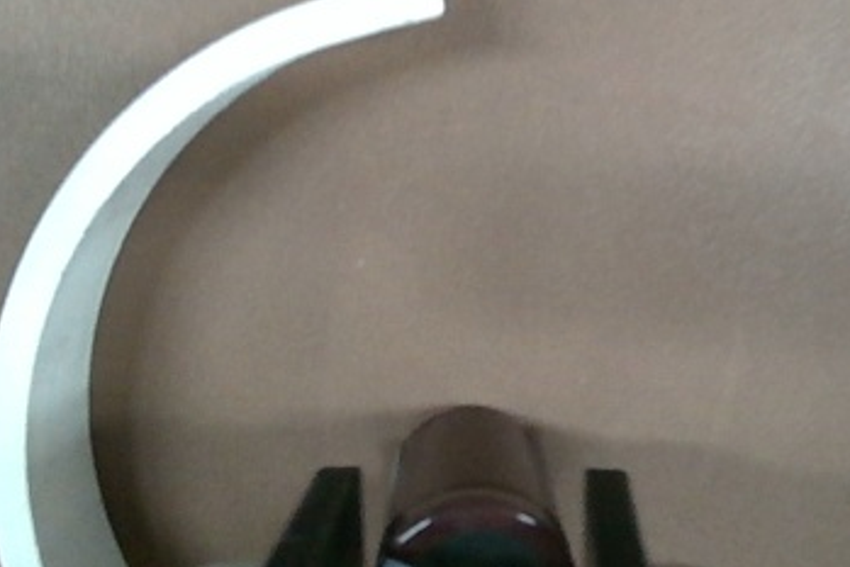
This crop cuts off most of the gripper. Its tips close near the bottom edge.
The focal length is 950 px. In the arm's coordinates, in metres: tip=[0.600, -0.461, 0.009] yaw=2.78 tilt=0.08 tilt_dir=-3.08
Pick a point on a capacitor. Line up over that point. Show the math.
Capacitor: pixel (476, 558)
Where the gripper would land: (469, 556)
Offset right in the picture ≈ 0.001 m
Offset up in the picture ≈ 0.017 m
Picture right, in the arm's axes = (cos(yaw), sin(yaw)) = (cos(2.78), sin(2.78)) = (-0.935, 0.354)
Picture up, in the arm's axes = (-sin(yaw), cos(yaw)) = (-0.354, -0.935)
Move = offset right * picture right + offset up * picture up = 0.001 * (-0.935, 0.354) + 0.017 * (-0.354, -0.935) = (-0.007, -0.016) m
New position = tip + move = (0.600, -0.461) + (-0.007, -0.016) = (0.593, -0.477) m
Length of the move = sqrt((-0.007)^2 + (-0.016)^2) = 0.017 m
Lined up before moving (within 0.02 m)? 0.017 < 0.02, so yes
